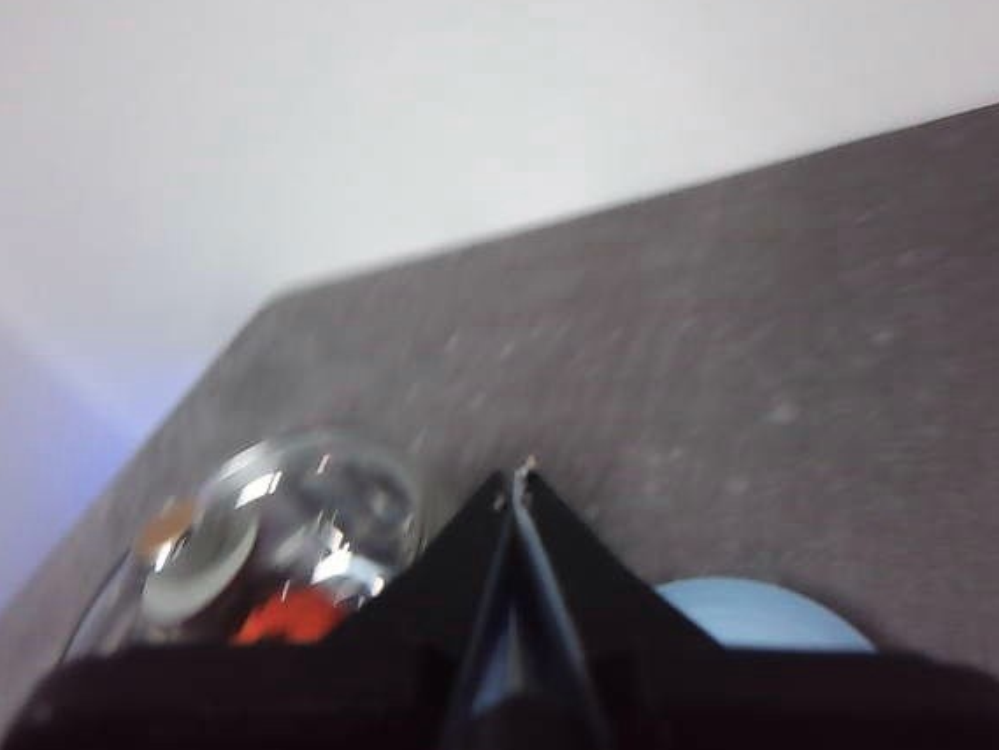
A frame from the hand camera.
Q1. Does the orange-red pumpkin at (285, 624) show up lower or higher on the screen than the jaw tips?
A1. lower

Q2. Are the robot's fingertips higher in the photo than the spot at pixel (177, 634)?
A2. yes

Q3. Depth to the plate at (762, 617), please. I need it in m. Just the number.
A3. 0.411

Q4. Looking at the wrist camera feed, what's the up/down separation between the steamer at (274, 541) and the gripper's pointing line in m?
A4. down 0.241

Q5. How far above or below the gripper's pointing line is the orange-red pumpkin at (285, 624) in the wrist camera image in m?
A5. down 0.233

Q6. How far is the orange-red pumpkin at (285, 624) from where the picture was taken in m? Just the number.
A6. 0.438

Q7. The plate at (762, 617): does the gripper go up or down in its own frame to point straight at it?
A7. down

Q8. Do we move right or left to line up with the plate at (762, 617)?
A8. right

